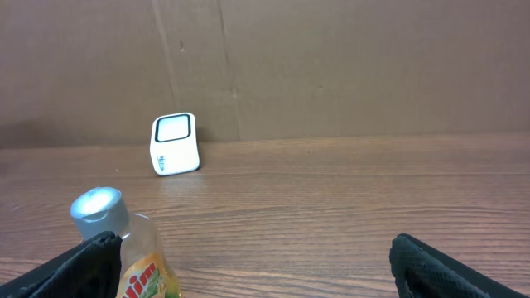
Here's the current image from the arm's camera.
fingertip-to-bottle cap lateral offset - left: 112 millimetres
fingertips to the bottle cap along approach axis - 74 millimetres
